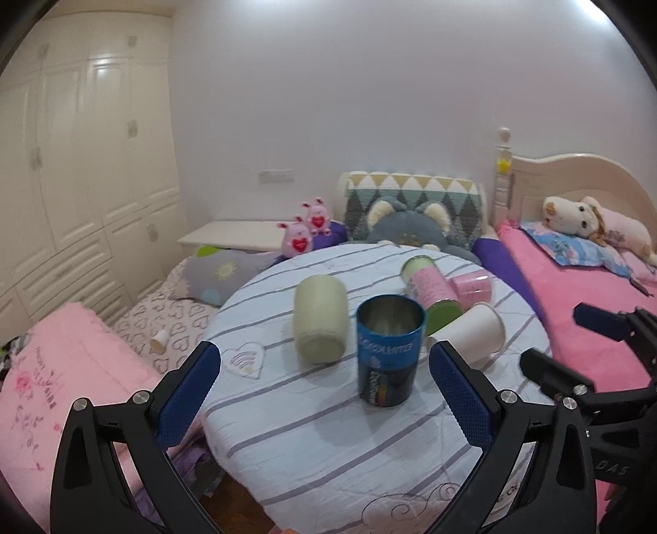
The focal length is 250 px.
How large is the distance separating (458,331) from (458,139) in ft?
3.786

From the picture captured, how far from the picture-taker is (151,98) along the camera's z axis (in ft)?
4.143

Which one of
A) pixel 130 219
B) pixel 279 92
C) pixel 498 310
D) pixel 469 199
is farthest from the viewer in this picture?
pixel 130 219

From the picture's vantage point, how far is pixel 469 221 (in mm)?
988

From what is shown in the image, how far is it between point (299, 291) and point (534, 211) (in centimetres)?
135.5

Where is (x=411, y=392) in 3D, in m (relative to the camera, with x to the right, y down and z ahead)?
(0.098, 0.136, 0.247)

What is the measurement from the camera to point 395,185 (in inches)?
43.99

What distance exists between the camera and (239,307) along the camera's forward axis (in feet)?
1.370

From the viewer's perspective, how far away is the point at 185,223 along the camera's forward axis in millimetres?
1915

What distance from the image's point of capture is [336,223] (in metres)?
1.184

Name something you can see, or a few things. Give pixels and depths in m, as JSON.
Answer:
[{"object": "blue metal cup", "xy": [388, 351], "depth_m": 0.200}, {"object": "pale green cup", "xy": [320, 329], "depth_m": 0.280}, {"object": "round striped table", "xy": [320, 444], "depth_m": 0.205}, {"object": "pink-and-green can", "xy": [431, 294], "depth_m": 0.319}]

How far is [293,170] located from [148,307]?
1147mm

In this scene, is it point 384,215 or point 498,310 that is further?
point 384,215

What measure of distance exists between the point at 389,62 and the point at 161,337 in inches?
66.09

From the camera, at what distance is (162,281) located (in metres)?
1.746

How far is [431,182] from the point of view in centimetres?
108.3

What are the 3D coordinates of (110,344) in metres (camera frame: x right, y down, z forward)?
(-0.710, 0.247, 0.597)

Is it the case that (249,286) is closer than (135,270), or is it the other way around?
(249,286)
